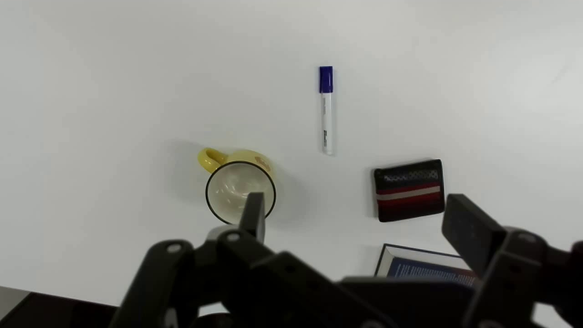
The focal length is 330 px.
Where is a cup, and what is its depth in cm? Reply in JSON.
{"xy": [239, 170], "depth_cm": 50.5}
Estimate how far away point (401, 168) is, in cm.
53.0
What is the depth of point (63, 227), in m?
0.559
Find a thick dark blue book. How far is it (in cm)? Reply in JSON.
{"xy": [406, 262], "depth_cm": 54.0}
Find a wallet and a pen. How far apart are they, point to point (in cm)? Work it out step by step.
Wallet: at (407, 183), depth ≈ 52.8 cm
Pen: at (326, 81), depth ≈ 48.6 cm
Offset in the image plane ≈ 20.1 cm
Depth offset = 52.8 - 48.6 = 4.2 cm
Straight-line distance = √(offset in the image plane² + depth offset²) = √(20.1² + 4.2²) = 20.5 cm
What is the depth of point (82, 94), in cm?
49.6
